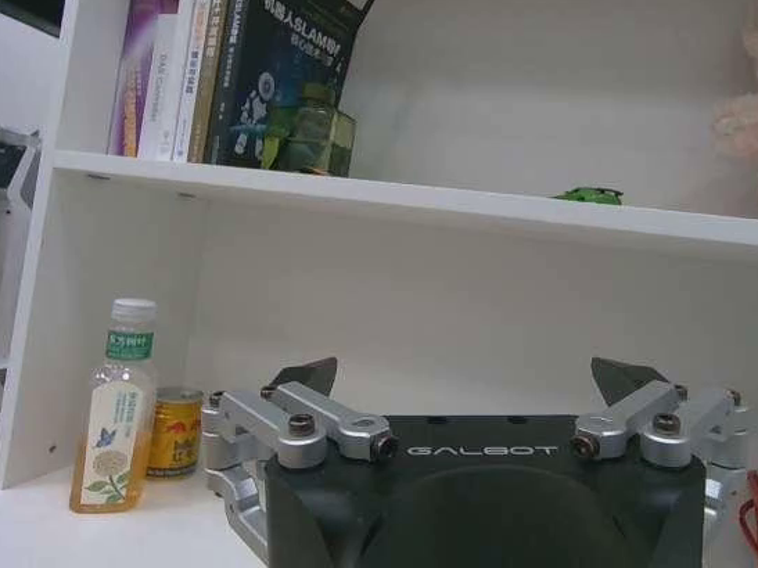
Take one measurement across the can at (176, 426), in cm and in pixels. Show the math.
Actual span ~ 9.7 cm
Edge pixels: (170, 477), (182, 388)
Apparent span = sqrt((182 - 170)**2 + (477 - 388)**2) = 90 px
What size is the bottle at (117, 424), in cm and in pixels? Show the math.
Actual span ~ 20.3 cm
Edge pixels: (103, 512), (138, 300)
Apparent span = sqrt((138 - 103)**2 + (512 - 300)**2) = 215 px
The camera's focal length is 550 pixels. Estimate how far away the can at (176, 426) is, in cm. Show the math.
Depth = focal length * actual span / apparent span = 550 * 9.7 / 90 = 59.3 cm
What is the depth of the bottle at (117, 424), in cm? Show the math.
Depth = focal length * actual span / apparent span = 550 * 20.3 / 215 = 51.9 cm
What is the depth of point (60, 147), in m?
0.556
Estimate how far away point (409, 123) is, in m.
0.703
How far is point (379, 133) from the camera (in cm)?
71.3
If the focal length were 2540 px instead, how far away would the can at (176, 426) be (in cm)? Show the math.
Depth = focal length * actual span / apparent span = 2540 * 9.7 / 90 = 273.8 cm
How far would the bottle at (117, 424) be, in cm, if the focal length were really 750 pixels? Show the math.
Depth = focal length * actual span / apparent span = 750 * 20.3 / 215 = 70.8 cm
